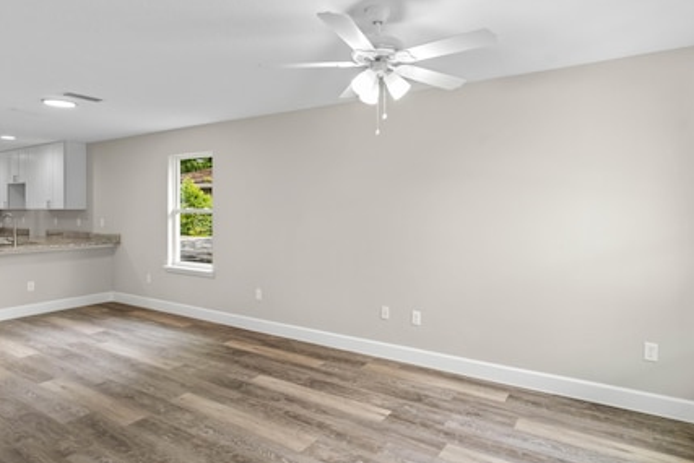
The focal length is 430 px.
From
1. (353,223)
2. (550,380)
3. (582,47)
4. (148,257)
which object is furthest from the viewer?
(148,257)

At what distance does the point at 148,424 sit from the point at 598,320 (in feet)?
9.88

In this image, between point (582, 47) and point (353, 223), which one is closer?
point (582, 47)

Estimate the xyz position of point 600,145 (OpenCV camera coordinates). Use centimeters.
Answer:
(173, -59, 286)

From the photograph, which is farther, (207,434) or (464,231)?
(464,231)

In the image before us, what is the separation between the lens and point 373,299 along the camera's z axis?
394 cm

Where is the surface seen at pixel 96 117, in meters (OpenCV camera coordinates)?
(-2.65, -1.22, 4.66)

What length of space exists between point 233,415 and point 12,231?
7.34 m

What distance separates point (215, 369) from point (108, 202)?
3.78 meters

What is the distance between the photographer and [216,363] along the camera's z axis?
3.85 metres

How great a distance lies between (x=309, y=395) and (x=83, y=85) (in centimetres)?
298

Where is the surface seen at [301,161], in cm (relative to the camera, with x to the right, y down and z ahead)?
(-44, -71, 433)

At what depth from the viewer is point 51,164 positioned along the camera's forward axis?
20.9 ft

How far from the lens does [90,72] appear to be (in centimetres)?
315

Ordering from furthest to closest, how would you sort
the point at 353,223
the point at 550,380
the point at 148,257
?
the point at 148,257, the point at 353,223, the point at 550,380

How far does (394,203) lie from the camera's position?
12.3 feet

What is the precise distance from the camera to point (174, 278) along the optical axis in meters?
5.55

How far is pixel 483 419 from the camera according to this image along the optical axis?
9.20ft

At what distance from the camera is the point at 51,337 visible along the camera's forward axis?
15.3 feet

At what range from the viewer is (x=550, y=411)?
2.88 m

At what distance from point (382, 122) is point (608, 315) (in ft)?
7.48

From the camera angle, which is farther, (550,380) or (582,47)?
(550,380)

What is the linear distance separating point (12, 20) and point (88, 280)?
463 cm
